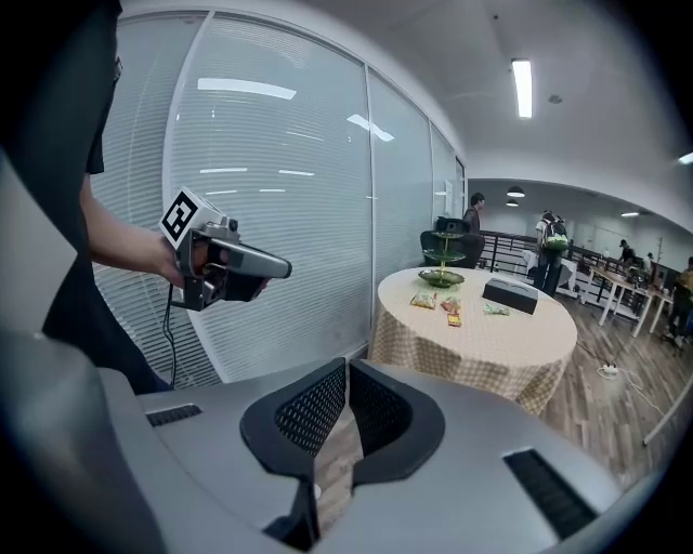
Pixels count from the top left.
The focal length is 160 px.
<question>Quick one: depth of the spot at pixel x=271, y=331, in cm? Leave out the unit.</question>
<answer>78.4</answer>
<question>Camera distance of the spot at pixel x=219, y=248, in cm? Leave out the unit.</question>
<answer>16.7</answer>
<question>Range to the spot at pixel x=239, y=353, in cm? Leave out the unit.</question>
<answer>68.3</answer>
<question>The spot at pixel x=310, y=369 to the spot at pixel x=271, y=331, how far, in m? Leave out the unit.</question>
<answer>0.821</answer>
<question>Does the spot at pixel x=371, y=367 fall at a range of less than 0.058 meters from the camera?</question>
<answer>no</answer>
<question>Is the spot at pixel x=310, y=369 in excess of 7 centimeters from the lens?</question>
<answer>yes</answer>
